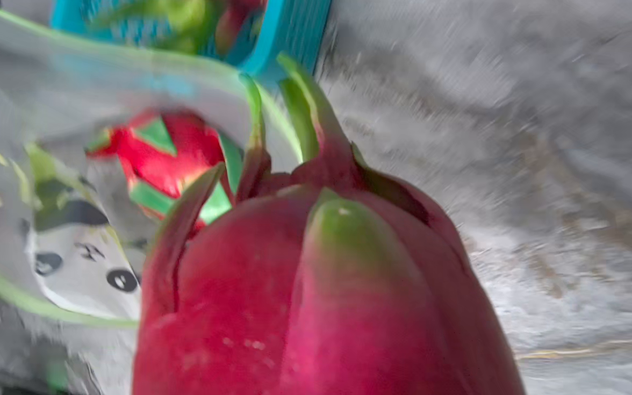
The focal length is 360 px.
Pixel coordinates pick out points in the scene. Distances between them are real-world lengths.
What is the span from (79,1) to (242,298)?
0.42 metres

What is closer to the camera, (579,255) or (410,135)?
(579,255)

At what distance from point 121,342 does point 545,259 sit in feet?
1.46

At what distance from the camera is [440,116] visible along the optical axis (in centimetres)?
30.2

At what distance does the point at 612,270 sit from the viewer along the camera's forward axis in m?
0.23

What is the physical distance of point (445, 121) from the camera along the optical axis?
300 mm

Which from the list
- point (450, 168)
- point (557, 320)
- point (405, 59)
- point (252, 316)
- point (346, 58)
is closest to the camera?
point (252, 316)

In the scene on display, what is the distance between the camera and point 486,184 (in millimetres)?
275

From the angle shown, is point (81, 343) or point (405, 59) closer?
point (405, 59)

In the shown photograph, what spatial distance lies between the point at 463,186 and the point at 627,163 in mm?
108

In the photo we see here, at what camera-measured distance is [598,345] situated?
22.1 centimetres

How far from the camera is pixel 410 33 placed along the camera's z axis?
0.33 m

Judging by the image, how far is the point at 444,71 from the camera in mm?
308

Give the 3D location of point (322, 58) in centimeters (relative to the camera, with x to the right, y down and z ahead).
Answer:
(0.8, -12.5, 36.7)

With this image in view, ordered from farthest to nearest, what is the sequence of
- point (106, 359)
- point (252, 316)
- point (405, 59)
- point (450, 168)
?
point (106, 359), point (405, 59), point (450, 168), point (252, 316)

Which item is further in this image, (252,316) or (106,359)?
(106,359)

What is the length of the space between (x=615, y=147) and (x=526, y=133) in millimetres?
57

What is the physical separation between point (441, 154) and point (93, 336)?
44.5 centimetres

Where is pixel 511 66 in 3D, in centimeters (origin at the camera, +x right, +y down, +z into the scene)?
(15.5, -9.5, 28.4)

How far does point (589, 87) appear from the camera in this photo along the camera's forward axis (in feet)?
0.84

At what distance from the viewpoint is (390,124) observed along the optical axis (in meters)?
0.32

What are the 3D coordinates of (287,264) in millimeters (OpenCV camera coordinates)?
(-5, 12, 67)
